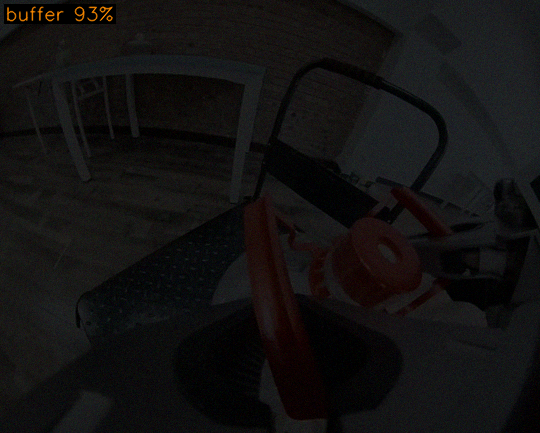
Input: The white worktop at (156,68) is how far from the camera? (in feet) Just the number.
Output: 1.5
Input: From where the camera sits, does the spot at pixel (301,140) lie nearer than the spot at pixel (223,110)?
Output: No.
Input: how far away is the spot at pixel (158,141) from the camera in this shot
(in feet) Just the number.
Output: 4.3
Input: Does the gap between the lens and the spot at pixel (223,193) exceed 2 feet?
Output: Yes.
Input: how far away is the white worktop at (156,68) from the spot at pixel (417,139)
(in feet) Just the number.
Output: 7.2
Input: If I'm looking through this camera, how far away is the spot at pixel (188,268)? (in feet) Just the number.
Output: 1.8
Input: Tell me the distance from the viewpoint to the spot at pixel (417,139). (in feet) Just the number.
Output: 4.5
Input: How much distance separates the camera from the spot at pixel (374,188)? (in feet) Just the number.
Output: 5.2
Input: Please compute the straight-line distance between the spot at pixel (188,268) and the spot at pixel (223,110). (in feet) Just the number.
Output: 4.2
